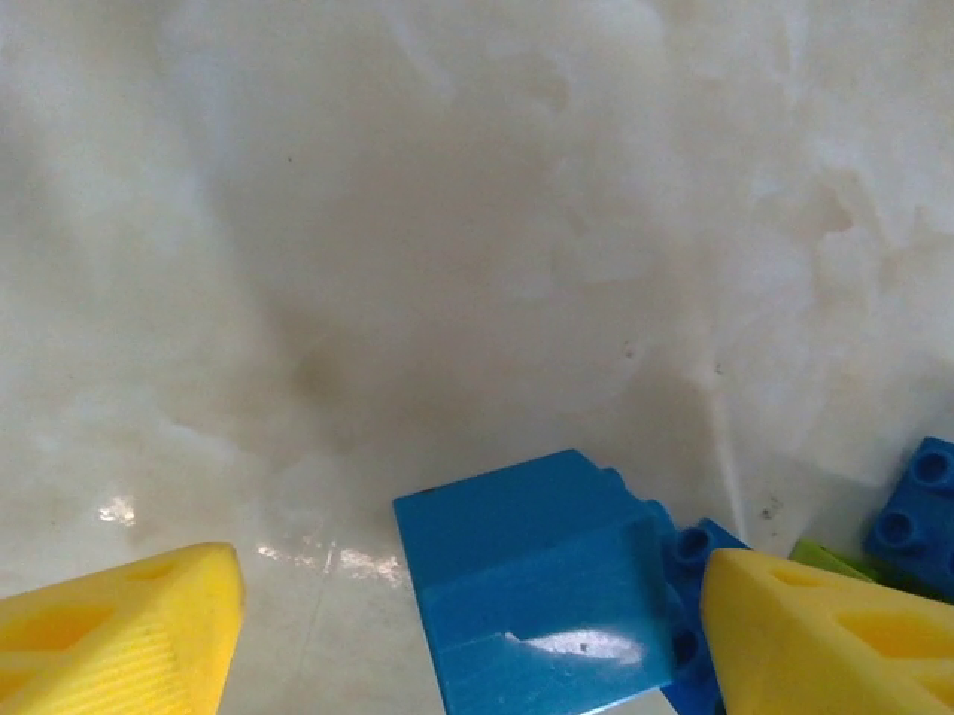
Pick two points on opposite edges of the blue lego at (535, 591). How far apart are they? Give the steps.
True size ≈ 3.8 cm
Opposite edges: (422, 620), (660, 561)
Size in pixels = √((660 - 422)² + (620 - 561)²) = 245 px
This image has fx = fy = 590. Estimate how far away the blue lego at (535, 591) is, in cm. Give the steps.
Distance = focal length × true size / size in pixels = 590 × 3.8 / 245 = 9.2 cm
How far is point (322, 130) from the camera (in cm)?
9.9
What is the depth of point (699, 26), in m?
0.11
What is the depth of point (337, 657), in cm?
11.7
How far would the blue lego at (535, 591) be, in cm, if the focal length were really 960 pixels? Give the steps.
Distance = focal length × true size / size in pixels = 960 × 3.8 / 245 = 14.9 cm
